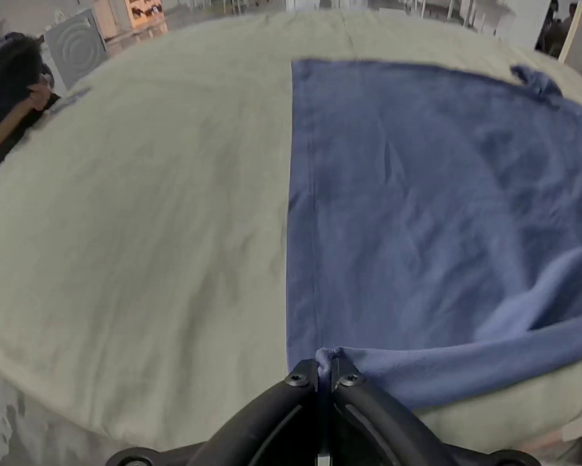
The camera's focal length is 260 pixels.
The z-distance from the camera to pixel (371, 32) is 19.3 in.
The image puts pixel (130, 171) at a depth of 9.9 in.
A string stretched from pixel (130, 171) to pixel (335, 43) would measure 17.1 in.
